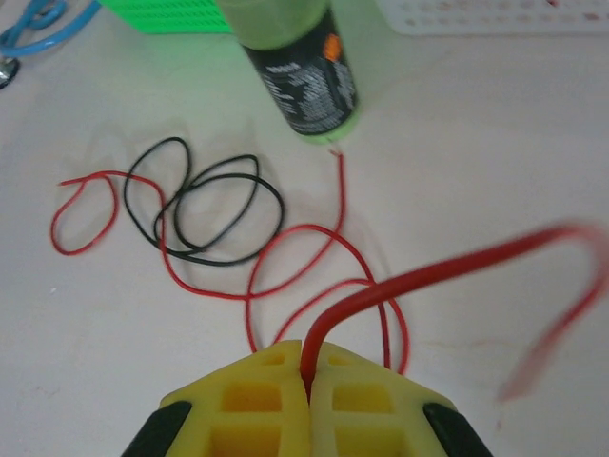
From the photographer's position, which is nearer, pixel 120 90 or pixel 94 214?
pixel 94 214

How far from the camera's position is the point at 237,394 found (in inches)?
2.84

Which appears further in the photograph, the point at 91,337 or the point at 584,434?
the point at 91,337

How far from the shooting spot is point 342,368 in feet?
0.25

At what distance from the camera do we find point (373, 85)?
0.25 metres

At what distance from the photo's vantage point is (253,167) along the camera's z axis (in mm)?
258

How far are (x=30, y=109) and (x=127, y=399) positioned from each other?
32.7 centimetres

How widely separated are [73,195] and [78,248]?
53 mm

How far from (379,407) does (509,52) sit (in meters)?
0.23

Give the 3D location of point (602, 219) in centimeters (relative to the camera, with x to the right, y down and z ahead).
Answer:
(14.3, -0.4, 17.6)

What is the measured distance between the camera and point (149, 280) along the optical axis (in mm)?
251

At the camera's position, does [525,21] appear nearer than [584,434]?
No

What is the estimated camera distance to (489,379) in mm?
168

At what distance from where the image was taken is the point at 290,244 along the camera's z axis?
0.23 meters

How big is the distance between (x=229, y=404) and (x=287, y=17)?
6.06 inches

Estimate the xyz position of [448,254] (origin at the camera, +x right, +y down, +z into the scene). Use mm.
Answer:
(76, 14, 194)

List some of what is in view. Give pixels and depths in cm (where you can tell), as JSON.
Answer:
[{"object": "red cable", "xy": [428, 276]}, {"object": "table", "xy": [477, 143], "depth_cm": 21.0}]

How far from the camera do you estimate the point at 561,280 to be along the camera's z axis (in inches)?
6.78
